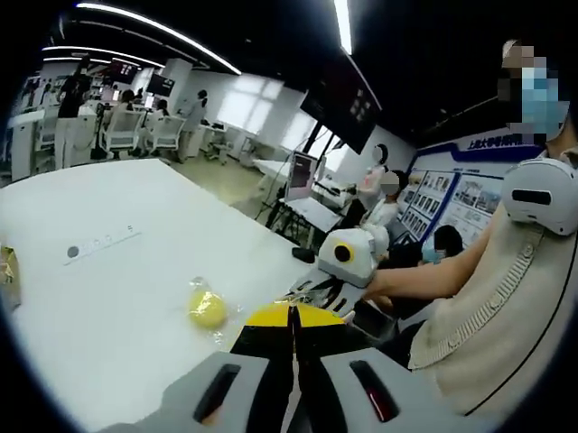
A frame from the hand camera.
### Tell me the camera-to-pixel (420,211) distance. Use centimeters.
247.9

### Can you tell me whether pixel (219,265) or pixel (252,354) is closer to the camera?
pixel (252,354)

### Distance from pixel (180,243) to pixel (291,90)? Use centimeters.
516.9

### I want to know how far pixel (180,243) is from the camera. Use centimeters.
49.7

